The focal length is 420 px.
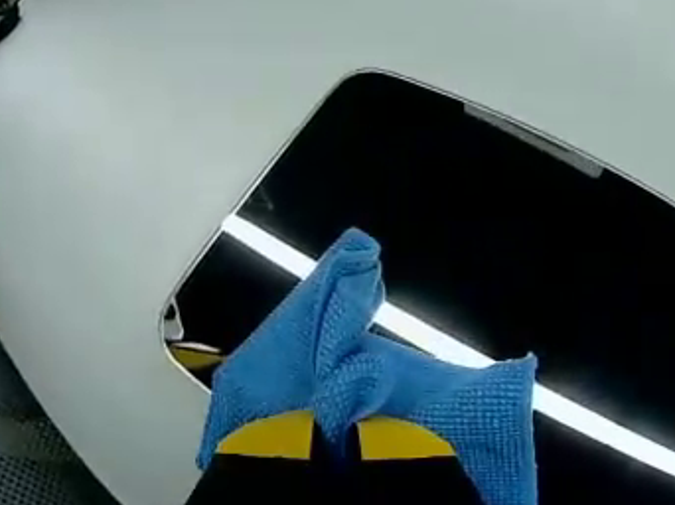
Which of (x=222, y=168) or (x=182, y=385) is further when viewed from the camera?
(x=222, y=168)

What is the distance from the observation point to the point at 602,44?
18.7 cm

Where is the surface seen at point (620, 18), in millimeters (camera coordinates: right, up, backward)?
(194, 151, -196)

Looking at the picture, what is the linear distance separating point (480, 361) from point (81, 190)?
0.697ft

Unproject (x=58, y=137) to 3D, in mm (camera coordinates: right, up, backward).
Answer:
(-185, 74, -222)

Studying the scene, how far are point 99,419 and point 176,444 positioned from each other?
1.58 inches

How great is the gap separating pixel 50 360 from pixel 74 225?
73 mm

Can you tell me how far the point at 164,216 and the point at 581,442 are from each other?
0.20 metres

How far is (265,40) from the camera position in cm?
22.0

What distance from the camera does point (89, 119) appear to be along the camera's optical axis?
0.725 ft

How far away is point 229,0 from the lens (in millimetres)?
248

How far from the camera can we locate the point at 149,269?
16.9 centimetres

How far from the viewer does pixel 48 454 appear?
0.15m

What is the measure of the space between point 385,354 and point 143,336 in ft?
0.35

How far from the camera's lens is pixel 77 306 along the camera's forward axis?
0.17m

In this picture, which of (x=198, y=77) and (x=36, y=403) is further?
(x=198, y=77)

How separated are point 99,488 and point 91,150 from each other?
0.19m

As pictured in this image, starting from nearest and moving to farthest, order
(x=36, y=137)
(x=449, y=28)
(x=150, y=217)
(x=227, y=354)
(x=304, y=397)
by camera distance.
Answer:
(x=304, y=397) → (x=227, y=354) → (x=150, y=217) → (x=449, y=28) → (x=36, y=137)

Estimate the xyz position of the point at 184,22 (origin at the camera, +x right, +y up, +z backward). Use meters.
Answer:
(-0.107, 0.162, -0.246)

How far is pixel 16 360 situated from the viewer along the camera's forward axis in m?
0.16

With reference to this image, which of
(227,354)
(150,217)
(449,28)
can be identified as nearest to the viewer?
(227,354)

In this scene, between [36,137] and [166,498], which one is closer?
[166,498]

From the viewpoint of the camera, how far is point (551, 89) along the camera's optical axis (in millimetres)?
177
